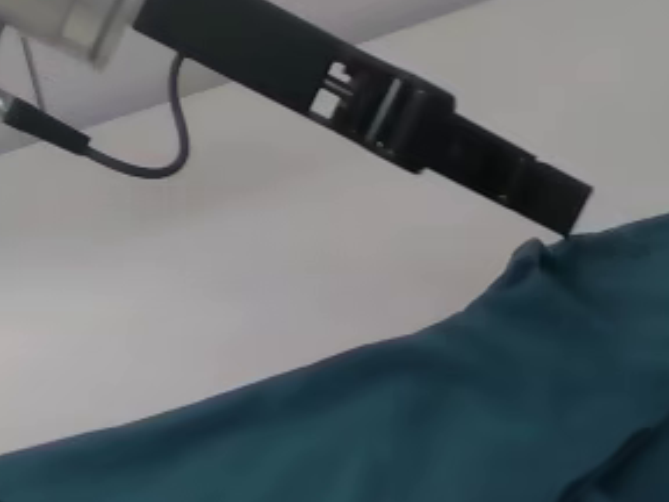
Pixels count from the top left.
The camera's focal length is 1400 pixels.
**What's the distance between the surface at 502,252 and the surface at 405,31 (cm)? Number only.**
34.3

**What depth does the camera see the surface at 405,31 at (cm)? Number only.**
93.7

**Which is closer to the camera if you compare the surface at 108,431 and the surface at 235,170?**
surface at 108,431

